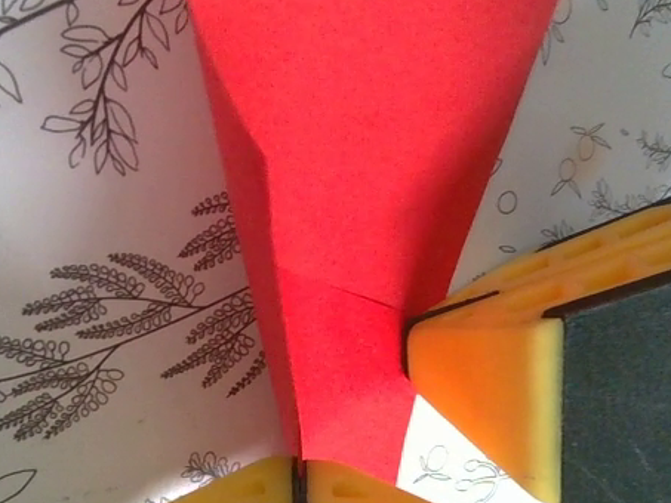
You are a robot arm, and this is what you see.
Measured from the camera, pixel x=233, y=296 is 106 millimeters away.
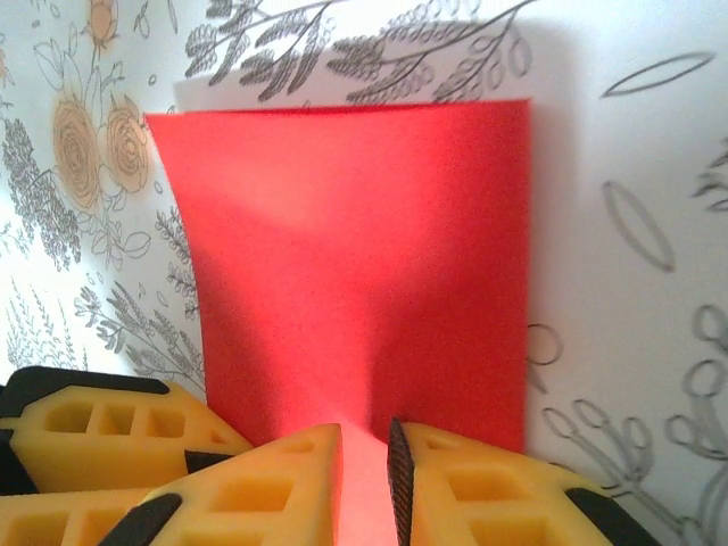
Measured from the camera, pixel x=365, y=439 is 99 millimeters away.
